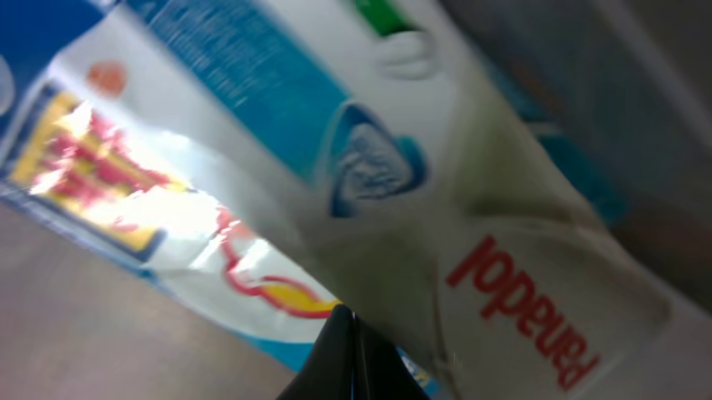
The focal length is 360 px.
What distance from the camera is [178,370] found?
0.470 feet

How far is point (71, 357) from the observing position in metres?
0.140

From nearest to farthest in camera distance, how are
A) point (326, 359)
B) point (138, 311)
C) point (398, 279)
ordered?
point (326, 359) → point (398, 279) → point (138, 311)

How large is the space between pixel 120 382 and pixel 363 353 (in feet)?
0.428

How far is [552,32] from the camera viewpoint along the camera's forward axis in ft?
0.356

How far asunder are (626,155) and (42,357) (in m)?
0.230

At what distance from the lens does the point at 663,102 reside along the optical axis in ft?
0.389

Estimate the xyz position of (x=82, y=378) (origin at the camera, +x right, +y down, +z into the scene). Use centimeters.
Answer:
(-10.8, 7.2, 14.3)

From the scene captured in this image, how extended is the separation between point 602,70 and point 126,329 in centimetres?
19.1

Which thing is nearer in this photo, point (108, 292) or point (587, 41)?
point (587, 41)

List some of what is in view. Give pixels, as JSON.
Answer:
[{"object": "Panadol pack", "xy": [335, 167]}]

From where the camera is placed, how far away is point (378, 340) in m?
0.071

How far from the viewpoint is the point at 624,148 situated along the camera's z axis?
12.3 cm

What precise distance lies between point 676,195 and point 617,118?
4.1 cm

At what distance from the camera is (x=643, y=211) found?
132mm

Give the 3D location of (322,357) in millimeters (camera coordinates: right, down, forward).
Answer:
(-6, 29, 65)

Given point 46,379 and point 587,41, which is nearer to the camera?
point 587,41

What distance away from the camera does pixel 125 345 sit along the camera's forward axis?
0.139 metres
